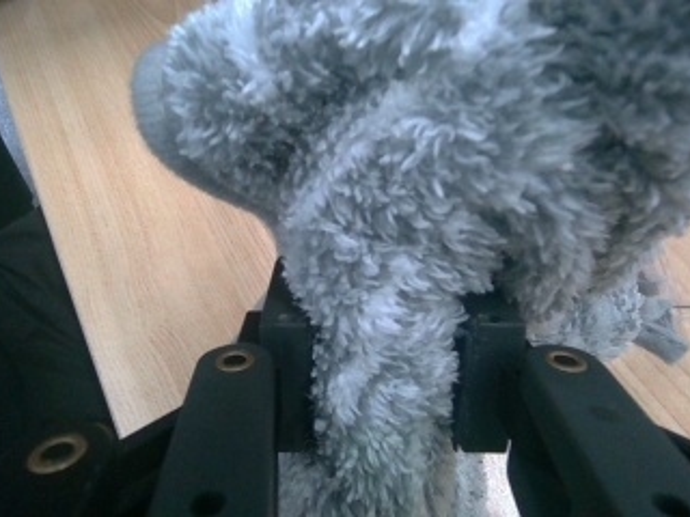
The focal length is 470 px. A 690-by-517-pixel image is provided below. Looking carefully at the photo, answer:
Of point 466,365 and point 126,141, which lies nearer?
point 466,365

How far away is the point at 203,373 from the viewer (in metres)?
0.066

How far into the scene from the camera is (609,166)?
67 millimetres

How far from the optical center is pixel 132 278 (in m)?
0.194

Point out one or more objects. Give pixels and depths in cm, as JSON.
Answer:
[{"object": "fluffy grey cloth", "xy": [475, 171], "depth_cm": 6.7}]

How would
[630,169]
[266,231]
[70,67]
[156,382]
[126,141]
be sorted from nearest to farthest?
[630,169] < [156,382] < [266,231] < [126,141] < [70,67]

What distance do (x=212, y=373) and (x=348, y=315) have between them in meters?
0.022

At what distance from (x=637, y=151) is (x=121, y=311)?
0.183m

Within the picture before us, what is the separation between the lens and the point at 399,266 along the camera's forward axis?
72 mm

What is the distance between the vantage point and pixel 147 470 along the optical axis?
62 millimetres

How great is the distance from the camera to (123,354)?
179 millimetres

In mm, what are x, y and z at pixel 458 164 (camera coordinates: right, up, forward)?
(16, 13, 67)

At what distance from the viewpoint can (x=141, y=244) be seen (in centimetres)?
20.2

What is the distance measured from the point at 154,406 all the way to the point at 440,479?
12.7cm

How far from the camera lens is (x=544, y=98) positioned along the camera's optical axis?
64 mm

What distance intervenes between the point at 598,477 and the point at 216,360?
50 millimetres

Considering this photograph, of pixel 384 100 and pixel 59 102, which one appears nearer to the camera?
pixel 384 100

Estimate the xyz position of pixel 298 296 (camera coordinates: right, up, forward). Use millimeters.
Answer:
(-8, -6, 79)
